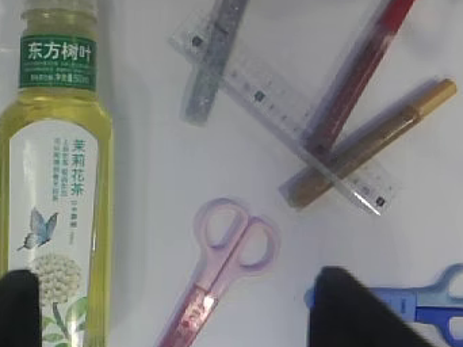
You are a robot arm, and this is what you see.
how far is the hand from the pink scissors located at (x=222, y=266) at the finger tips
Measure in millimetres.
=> approx 289 mm
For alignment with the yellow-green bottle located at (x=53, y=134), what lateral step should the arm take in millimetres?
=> Estimate: 59 mm left.
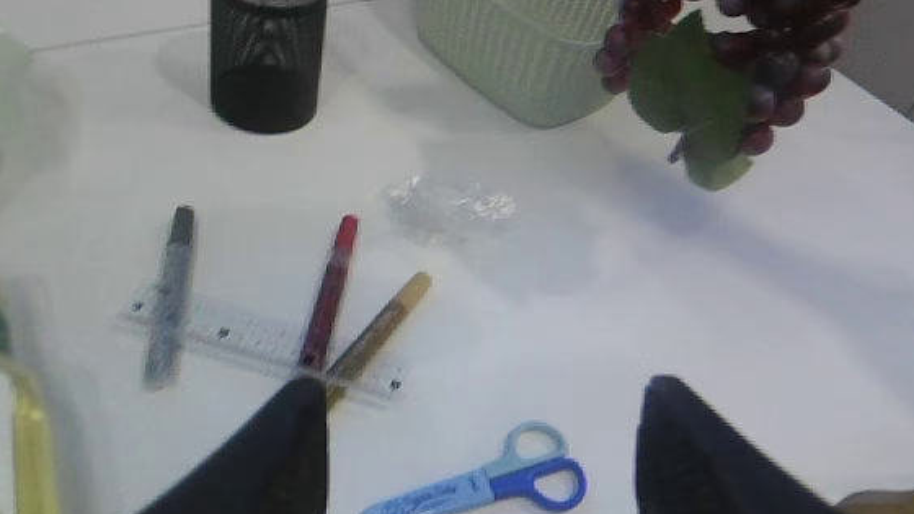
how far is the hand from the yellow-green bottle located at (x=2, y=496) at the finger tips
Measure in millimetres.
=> approx 277 mm
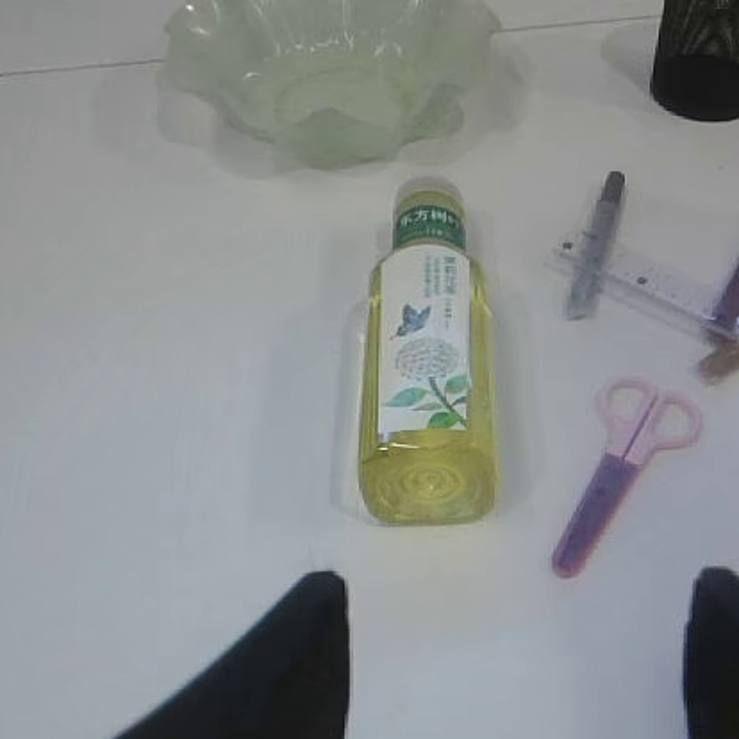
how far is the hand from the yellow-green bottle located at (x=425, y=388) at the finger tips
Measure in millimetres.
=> approx 266 mm
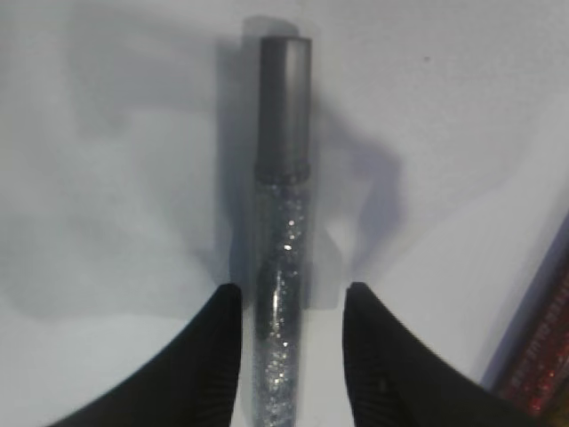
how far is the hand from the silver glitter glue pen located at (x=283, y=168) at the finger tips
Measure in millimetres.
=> approx 45 mm
